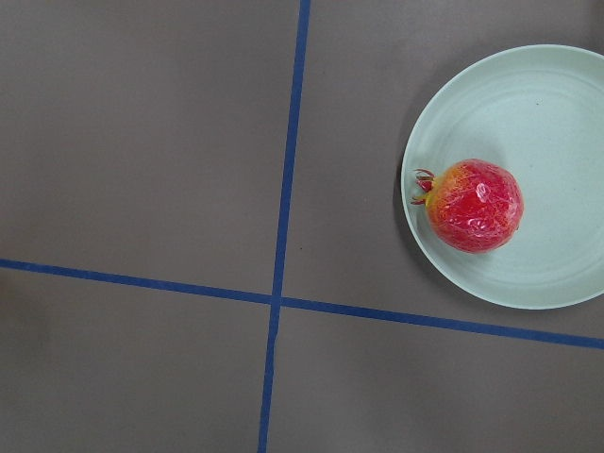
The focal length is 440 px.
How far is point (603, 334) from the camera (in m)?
0.411
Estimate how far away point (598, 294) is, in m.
0.407
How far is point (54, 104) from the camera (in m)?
0.467
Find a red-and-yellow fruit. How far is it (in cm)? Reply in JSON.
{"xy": [475, 205], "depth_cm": 34.5}
